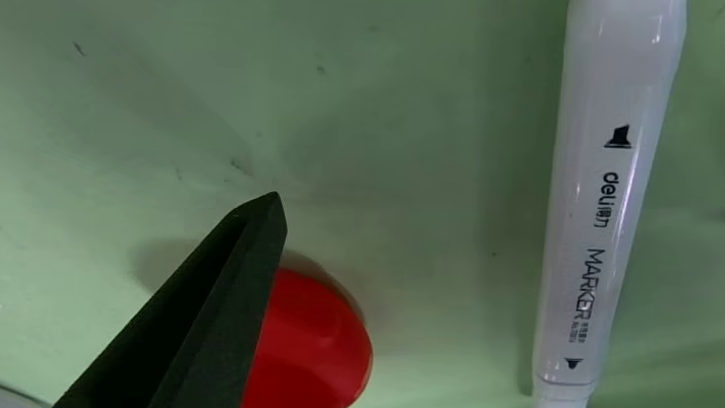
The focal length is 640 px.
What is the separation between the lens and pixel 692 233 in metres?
0.12

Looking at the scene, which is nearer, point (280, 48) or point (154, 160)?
point (280, 48)

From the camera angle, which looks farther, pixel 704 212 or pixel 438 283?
pixel 438 283

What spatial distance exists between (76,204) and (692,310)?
5.32 inches

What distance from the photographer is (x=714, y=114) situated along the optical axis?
9.7 cm

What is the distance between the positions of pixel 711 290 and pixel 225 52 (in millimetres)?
105

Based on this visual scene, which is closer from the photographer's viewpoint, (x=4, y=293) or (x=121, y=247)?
(x=121, y=247)

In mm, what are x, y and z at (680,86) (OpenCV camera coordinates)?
(50, -19, 95)

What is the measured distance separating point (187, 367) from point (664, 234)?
0.290ft

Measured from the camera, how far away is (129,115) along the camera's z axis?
12.5 centimetres

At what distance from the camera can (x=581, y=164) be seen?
0.09 meters

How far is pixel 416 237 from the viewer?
0.13 metres

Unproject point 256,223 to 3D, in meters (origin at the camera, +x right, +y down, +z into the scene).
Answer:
(-0.018, 0.004, 0.116)

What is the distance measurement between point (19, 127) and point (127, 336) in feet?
0.21

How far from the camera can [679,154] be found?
0.341 ft

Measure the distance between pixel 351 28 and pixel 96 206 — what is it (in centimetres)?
7.5

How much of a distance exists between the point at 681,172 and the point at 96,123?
0.11 meters

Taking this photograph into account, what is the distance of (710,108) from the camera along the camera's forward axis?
96 millimetres

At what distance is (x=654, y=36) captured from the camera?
79mm

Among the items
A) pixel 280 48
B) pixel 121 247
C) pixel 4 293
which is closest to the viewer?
pixel 280 48

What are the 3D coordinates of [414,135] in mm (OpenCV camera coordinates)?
(9, -12, 114)

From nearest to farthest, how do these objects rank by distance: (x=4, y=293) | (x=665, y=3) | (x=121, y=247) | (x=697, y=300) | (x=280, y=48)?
1. (x=665, y=3)
2. (x=280, y=48)
3. (x=697, y=300)
4. (x=121, y=247)
5. (x=4, y=293)

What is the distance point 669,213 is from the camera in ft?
0.37
